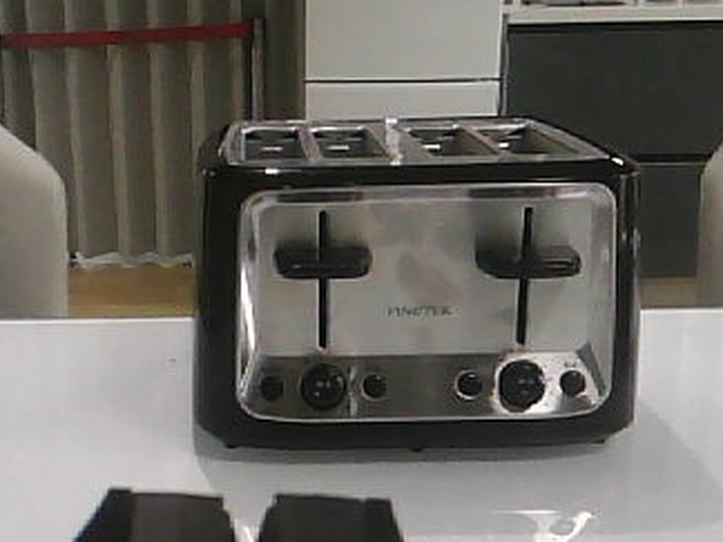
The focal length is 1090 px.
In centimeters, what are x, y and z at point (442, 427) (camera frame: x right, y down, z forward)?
(4.7, 9.1, 64.2)

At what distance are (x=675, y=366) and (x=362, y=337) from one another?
0.982ft

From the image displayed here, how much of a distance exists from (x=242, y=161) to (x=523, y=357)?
20.1 cm

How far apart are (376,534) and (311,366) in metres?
0.53

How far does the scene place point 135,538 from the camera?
10.5cm

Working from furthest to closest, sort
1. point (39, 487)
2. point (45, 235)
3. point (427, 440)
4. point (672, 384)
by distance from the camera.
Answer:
1. point (45, 235)
2. point (672, 384)
3. point (427, 440)
4. point (39, 487)

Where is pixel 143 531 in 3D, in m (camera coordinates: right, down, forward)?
(-0.022, 0.026, 0.107)

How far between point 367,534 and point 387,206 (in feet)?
1.68

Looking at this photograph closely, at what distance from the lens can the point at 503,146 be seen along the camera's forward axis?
727mm

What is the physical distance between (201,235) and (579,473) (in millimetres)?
257

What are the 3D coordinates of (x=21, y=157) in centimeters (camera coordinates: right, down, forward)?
(-49.7, -16.7, 157.0)

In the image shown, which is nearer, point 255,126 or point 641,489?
point 641,489

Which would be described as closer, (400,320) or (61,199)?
(400,320)

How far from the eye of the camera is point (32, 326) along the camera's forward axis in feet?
2.94

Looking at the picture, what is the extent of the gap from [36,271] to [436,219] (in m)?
1.07

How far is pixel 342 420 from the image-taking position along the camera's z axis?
635 mm

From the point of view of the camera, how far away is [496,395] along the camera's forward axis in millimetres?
647

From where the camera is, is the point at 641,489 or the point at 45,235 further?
the point at 45,235

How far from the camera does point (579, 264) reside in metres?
0.64

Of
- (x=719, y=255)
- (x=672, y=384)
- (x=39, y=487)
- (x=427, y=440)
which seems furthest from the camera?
(x=719, y=255)

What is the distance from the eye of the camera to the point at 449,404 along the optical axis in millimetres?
642

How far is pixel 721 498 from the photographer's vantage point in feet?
2.02

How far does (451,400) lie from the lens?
0.64m
